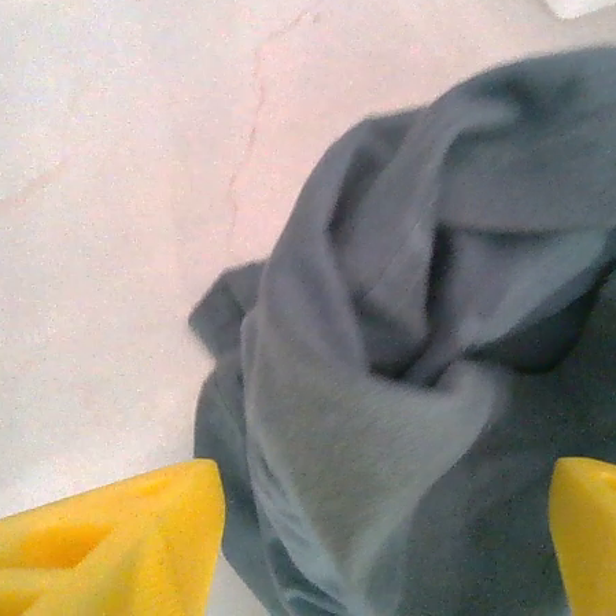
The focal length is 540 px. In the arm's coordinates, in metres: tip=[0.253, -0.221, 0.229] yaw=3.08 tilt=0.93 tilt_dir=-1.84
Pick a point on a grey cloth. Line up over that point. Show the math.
Grey cloth: at (476, 306)
Spot straight below the gripper: (280, 527)
Gap right in the picture ≈ 0.018 m
Gap up in the picture ≈ 0.034 m
Picture right, in the arm's axes = (cos(yaw), sin(yaw)) = (cos(3.08), sin(3.08)) = (-0.998, 0.062)
Picture up, in the arm's axes = (-sin(yaw), cos(yaw)) = (-0.062, -0.998)
Move = gap right * picture right + gap up * picture up = 0.018 * (-0.998, 0.062) + 0.034 * (-0.062, -0.998) = (-0.020, -0.033) m
Target = tip + move = (0.253, -0.221) + (-0.020, -0.033) = (0.233, -0.254) m
Distance to move = sqrt((-0.020)^2 + (-0.033)^2) = 0.039 m
Lined up before moving (within 0.02 m)? 0.039 >= 0.02, so no
